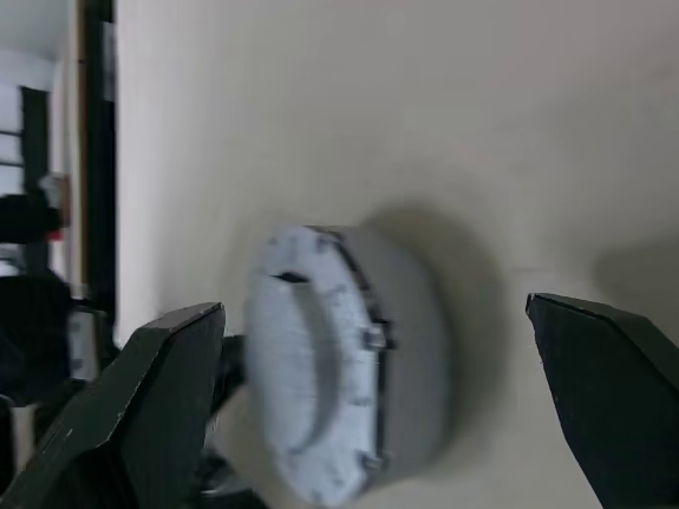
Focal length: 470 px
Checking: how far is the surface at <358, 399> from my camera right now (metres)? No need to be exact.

0.13 m

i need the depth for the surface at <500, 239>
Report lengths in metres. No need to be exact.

0.13 m

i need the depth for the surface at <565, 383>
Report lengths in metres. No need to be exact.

0.09 m

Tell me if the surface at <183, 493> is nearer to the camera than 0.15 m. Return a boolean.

true

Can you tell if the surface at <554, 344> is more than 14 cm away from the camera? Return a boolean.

false

